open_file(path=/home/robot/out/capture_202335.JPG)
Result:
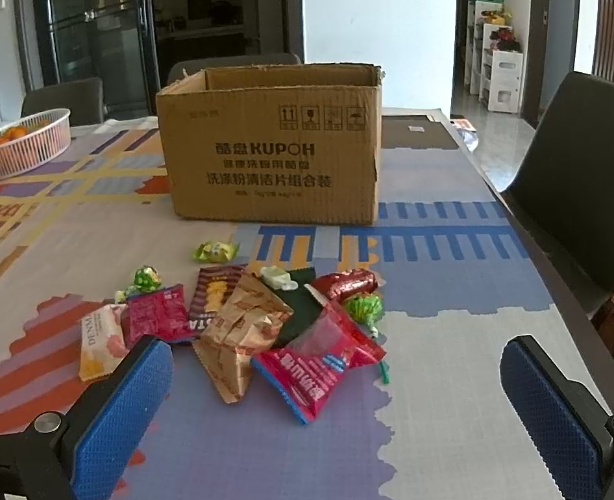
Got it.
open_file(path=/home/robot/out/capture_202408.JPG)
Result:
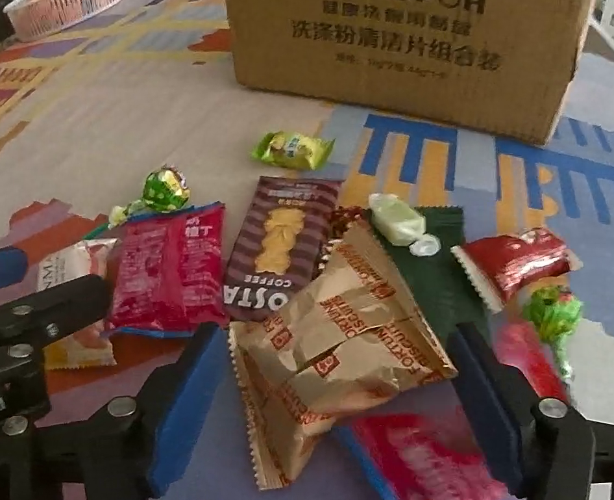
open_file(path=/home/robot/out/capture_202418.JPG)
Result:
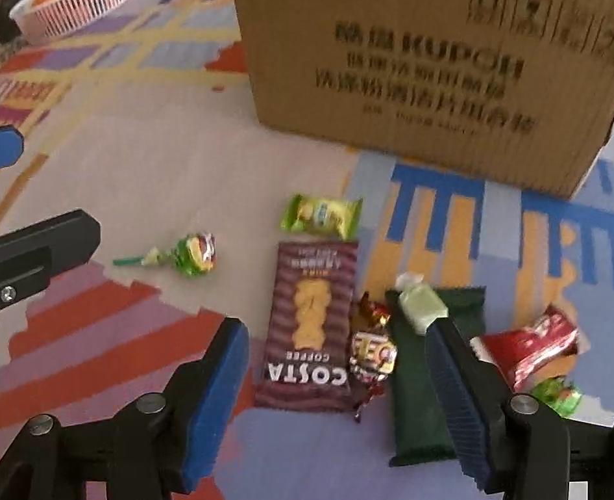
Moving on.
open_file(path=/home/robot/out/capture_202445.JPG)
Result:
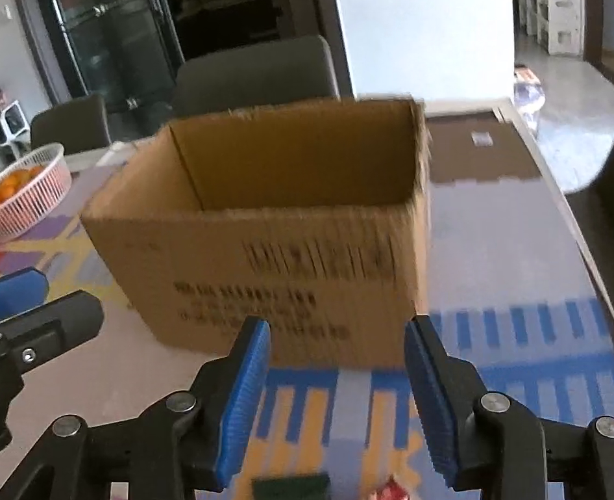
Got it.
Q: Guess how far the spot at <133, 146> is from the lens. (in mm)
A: 756mm
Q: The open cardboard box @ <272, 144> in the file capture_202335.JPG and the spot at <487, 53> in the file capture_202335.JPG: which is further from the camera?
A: the spot at <487, 53> in the file capture_202335.JPG
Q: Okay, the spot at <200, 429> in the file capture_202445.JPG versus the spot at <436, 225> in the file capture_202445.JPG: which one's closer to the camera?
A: the spot at <200, 429> in the file capture_202445.JPG
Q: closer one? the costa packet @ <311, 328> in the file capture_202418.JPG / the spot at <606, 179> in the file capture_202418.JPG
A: the costa packet @ <311, 328> in the file capture_202418.JPG
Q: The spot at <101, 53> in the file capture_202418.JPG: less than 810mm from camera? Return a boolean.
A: true
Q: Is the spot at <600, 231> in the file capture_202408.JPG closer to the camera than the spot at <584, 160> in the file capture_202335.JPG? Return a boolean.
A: true
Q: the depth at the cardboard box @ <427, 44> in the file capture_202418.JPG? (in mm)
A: 177mm
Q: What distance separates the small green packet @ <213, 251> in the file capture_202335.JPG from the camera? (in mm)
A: 377mm
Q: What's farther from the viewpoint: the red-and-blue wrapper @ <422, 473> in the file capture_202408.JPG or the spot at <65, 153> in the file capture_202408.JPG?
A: the spot at <65, 153> in the file capture_202408.JPG
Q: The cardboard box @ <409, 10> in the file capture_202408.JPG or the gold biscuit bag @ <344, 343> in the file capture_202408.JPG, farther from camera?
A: the cardboard box
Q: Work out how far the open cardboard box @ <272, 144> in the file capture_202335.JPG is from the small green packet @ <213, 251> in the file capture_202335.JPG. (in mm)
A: 118mm
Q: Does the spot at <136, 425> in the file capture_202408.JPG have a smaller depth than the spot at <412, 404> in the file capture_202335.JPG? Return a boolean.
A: true
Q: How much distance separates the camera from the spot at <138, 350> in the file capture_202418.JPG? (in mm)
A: 206mm
